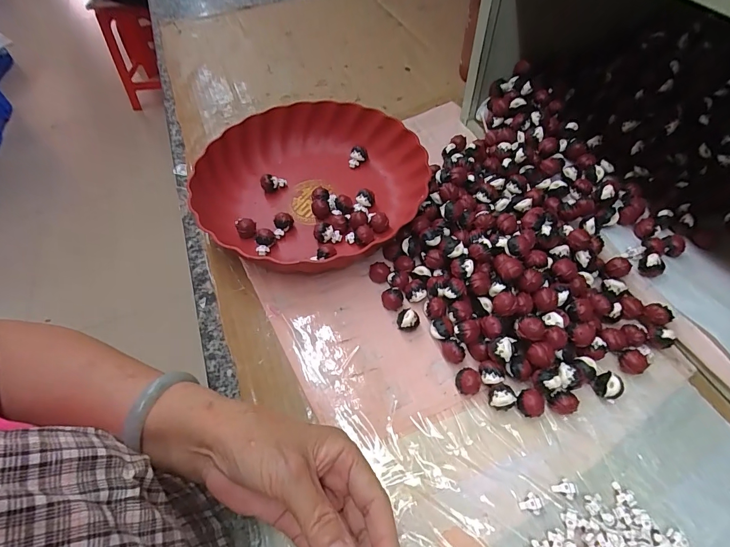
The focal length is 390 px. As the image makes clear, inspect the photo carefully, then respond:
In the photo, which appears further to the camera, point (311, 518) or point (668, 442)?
point (668, 442)

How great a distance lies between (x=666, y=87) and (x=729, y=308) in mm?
264

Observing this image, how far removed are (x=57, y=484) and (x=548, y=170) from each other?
1.545 feet

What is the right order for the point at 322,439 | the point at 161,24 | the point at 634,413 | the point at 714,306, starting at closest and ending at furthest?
the point at 322,439
the point at 634,413
the point at 714,306
the point at 161,24

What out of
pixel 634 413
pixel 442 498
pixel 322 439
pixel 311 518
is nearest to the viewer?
pixel 311 518

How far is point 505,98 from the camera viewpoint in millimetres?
471

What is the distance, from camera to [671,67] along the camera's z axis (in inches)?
17.62

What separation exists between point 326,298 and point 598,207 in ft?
0.93

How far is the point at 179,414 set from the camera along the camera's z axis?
24.7cm

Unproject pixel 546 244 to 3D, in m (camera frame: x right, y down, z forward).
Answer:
(0.166, -0.026, 0.354)

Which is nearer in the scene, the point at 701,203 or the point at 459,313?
the point at 459,313

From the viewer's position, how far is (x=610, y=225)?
384 mm

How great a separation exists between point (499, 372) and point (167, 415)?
0.24 m

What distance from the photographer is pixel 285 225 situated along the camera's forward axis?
0.41 metres

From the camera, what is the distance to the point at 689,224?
37.8 cm

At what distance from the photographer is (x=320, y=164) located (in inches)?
19.68

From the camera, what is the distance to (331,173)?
1.611 ft

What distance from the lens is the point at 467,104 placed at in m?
0.51

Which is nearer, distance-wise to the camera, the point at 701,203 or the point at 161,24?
the point at 701,203

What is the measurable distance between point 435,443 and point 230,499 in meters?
0.14

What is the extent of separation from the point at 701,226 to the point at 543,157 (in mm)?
165

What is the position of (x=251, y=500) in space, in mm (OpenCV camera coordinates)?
(-70, 141, 240)

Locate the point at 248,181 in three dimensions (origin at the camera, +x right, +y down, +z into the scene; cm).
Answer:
(-13.8, -11.0, 46.2)
